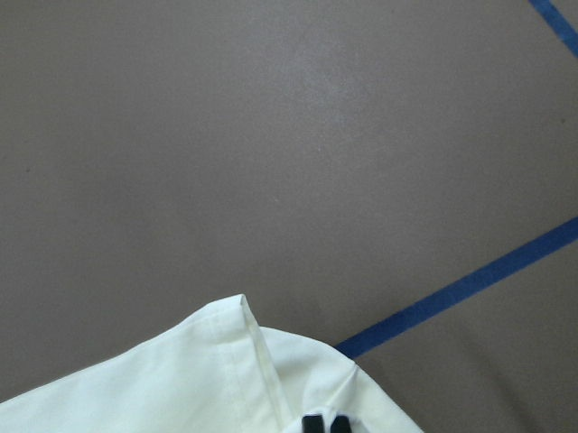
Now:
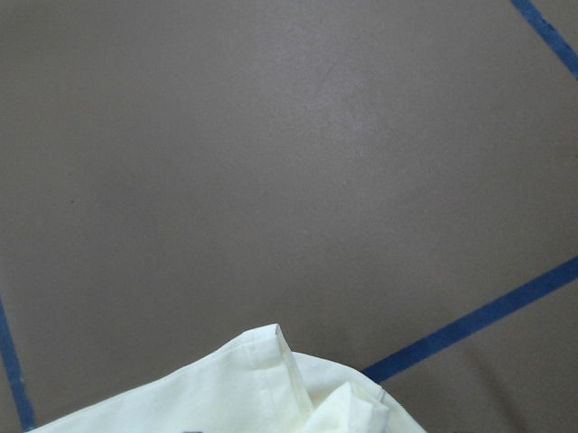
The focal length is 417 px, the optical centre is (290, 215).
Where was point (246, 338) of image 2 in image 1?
[209, 310]
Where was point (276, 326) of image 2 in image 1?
[242, 296]
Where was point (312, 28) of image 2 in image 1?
out of view
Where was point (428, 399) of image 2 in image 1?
[404, 375]
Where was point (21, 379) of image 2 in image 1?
out of view
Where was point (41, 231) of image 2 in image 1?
out of view
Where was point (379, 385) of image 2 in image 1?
[353, 361]
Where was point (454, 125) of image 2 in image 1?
[435, 89]
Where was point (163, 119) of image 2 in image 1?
[128, 83]
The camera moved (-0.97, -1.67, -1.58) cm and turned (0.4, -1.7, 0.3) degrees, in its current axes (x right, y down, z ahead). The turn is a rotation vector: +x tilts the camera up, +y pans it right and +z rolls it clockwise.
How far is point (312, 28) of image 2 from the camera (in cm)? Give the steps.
Same point in image 1: out of view, so can't triangulate
Depth by eye ≈ 29.1 cm
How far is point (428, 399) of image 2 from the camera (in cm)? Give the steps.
Same point in image 1: (404, 375)
Lens distortion: small
Corrected for the turn = (404, 375) rotated by (-0.4, 1.7, -0.3) degrees = (419, 379)
Shift in y = 379 − 399 = -20 px
Pixels from centre = 379 − 215 = 164 px
Depth = (focal length × move down − pixels from centre × move ahead) ÷ shift = (417 × (-1.67) − 164 × (-1.58)) ÷ (-20) = (-696.39 − (-259.12)) ÷ (-20) = -437.27 ÷ (-20) = 21.9 cm
